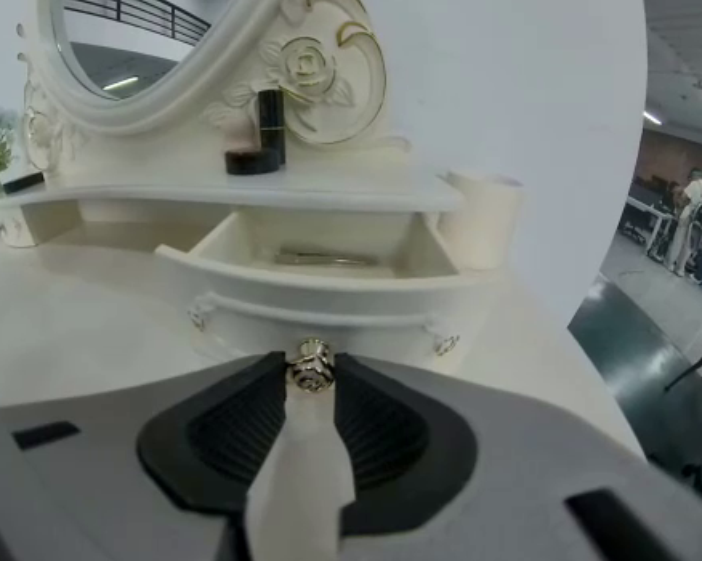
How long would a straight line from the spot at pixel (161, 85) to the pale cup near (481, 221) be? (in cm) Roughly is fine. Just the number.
38
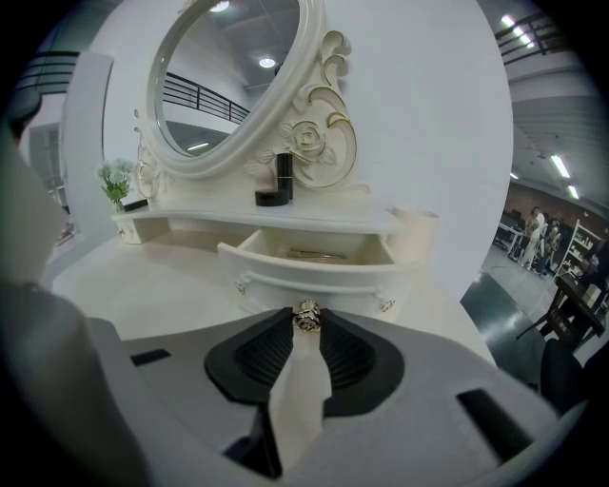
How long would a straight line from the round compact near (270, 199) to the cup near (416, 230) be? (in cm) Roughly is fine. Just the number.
21
